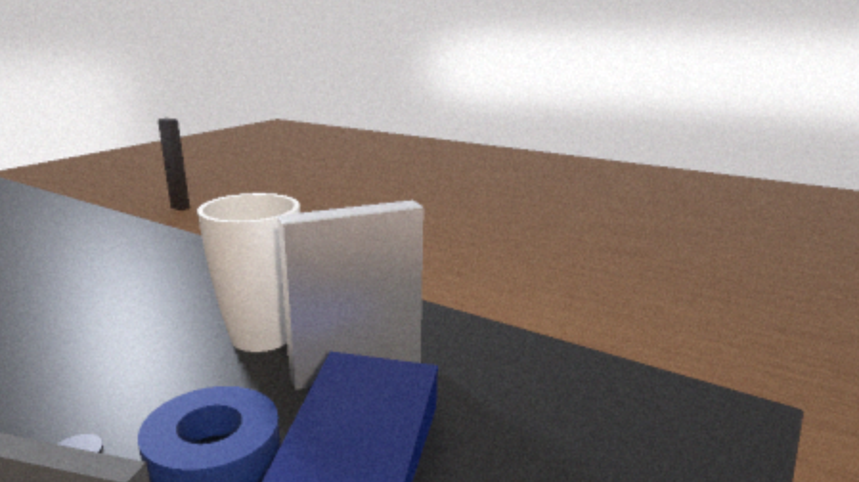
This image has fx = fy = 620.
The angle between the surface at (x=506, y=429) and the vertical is 90°.
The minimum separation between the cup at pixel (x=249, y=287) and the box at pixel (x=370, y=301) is 0.03 meters.
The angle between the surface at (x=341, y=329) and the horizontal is 90°.
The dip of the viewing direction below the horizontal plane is 20°.
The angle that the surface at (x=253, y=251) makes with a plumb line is 3°.
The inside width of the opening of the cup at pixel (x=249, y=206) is 0.06 meters.
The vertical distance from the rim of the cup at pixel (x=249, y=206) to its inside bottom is 0.09 meters.
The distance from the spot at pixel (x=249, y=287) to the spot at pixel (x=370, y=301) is 0.08 meters.
